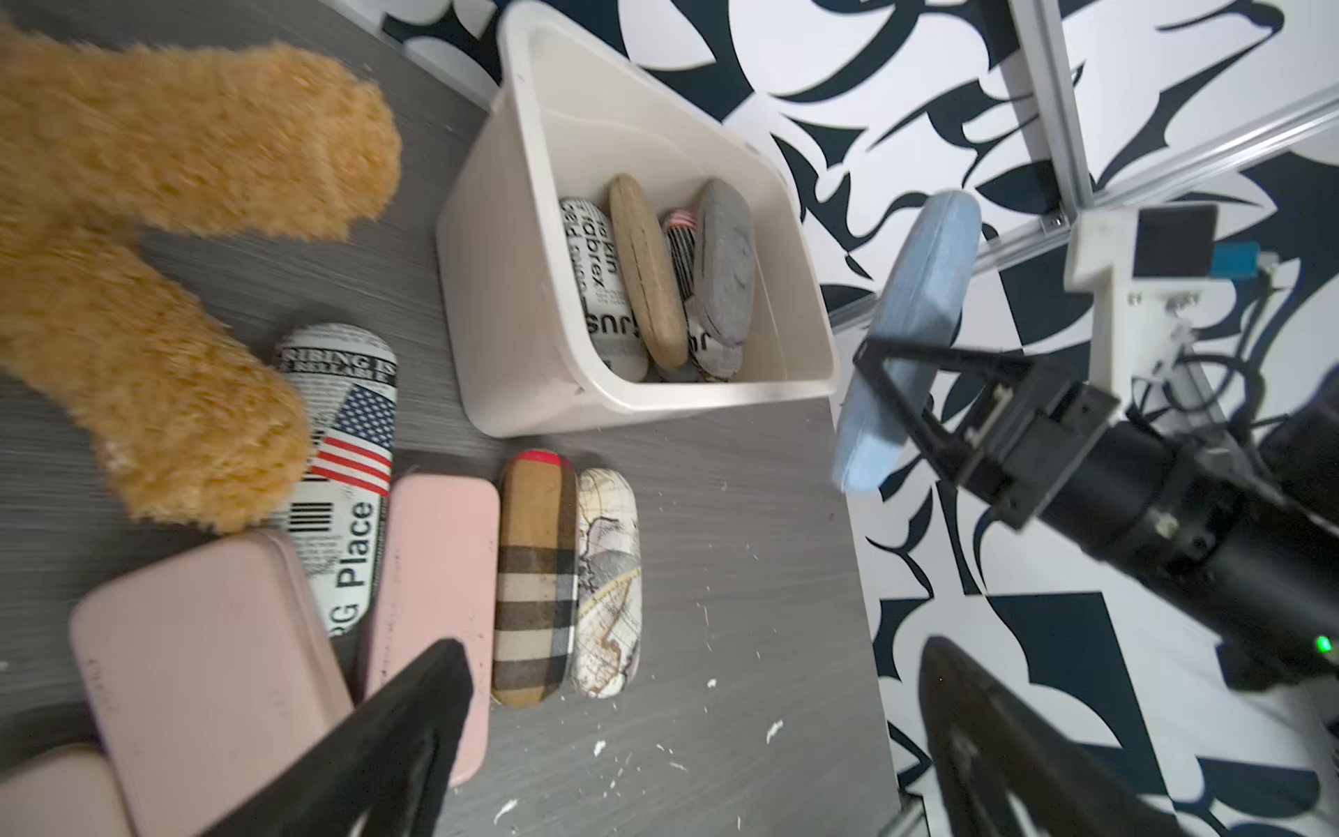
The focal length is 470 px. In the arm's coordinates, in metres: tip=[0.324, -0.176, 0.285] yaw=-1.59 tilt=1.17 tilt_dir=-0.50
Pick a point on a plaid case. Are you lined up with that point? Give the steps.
Plaid case: at (537, 545)
Spot straight below the gripper: (352, 668)
Offset right in the picture ~ 0.091 m
Offset up in the picture ~ 0.070 m
Picture right, in the arm's axes = (cos(yaw), sin(yaw)) = (cos(-1.59), sin(-1.59)) = (-0.019, -1.000)
Picture up, in the arm's axes = (-sin(yaw), cos(yaw)) = (1.000, -0.019)
Move = offset right * picture right + offset up * picture up = 0.091 * (-0.019, -1.000) + 0.070 * (1.000, -0.019) = (0.068, -0.092) m
Goal = tip + move = (0.324, -0.176) + (0.068, -0.092) = (0.392, -0.268) m
Distance to move = sqrt(0.068**2 + (-0.092)**2) = 0.114 m
Lined up (within 0.02 m)? 0.114 >= 0.02, so no
